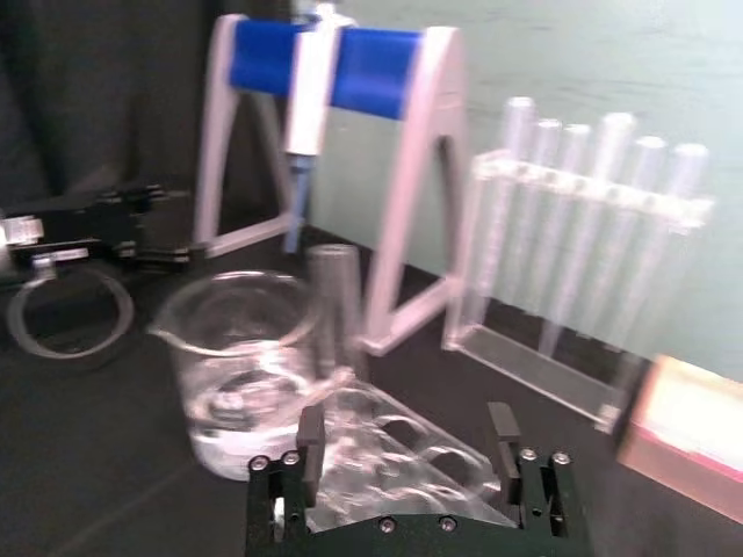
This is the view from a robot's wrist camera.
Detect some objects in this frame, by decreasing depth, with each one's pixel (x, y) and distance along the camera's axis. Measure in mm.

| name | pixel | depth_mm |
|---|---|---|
| white pipette | [317, 46] | 392 |
| clear test tube rack | [473, 208] | 380 |
| blue white pipette stand | [412, 79] | 360 |
| clear test tube | [517, 127] | 345 |
| cardboard box | [685, 431] | 312 |
| clear test tube | [617, 128] | 297 |
| clear test tube | [649, 150] | 289 |
| clear test tube | [690, 160] | 282 |
| glass beaker | [236, 414] | 277 |

